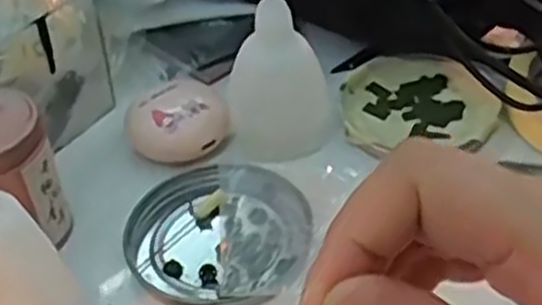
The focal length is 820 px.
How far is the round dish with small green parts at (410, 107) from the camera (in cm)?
42.6
